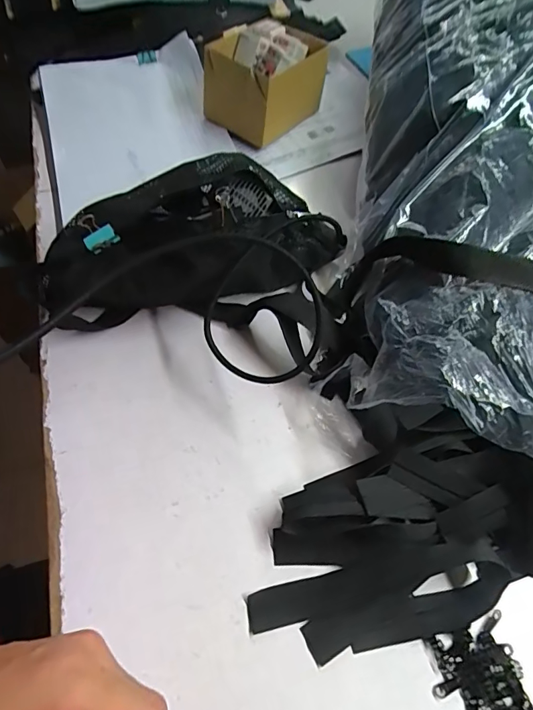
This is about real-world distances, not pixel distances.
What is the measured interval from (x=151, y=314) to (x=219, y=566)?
230 millimetres

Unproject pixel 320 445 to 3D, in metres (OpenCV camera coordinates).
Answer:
(0.044, 0.074, 0.370)

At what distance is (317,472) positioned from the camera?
0.359 meters

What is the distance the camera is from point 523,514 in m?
0.309

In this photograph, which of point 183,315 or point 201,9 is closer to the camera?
point 183,315

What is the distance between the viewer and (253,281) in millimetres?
420

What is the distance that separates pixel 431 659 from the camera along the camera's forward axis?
0.300 metres

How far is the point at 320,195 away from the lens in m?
0.539

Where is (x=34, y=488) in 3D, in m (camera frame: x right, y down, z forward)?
(-0.611, 0.351, 1.167)

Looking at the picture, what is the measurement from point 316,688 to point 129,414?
0.772 feet

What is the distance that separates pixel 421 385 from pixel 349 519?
10.5 centimetres

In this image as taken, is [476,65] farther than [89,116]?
No

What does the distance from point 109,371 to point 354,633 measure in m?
0.277

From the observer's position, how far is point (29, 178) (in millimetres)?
1048

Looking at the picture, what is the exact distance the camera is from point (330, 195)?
21.19 inches

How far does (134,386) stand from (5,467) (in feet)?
3.375

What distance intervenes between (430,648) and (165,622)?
0.583 feet

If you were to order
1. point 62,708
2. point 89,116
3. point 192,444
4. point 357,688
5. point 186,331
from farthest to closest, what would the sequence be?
point 89,116 > point 186,331 > point 192,444 > point 357,688 > point 62,708

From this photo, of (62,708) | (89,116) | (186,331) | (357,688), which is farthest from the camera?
(89,116)

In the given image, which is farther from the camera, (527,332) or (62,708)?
(527,332)

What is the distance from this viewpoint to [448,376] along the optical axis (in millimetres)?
284

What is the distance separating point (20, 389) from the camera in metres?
1.206

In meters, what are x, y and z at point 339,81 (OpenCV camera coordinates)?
(0.110, -0.414, 0.676)
